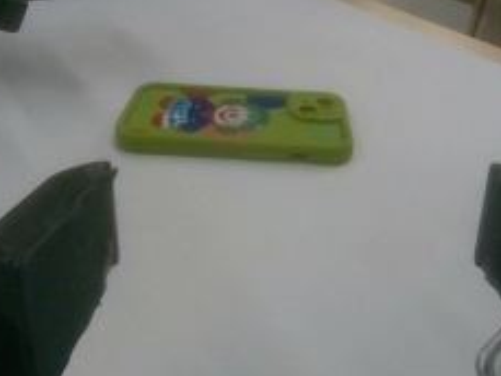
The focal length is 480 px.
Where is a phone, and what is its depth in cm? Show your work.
Position in the image: (208, 121)
Opposite edges: (122, 115), (349, 129)
Apparent size = √((349 - 122)² + (129 - 115)²) = 227 px
Physical size ≈ 14.9 cm
Depth = focal length · physical size / apparent size = 480 · 14.9 / 227 = 31.5 cm
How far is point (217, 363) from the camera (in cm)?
18.7
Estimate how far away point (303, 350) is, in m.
0.193
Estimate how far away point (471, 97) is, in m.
0.387
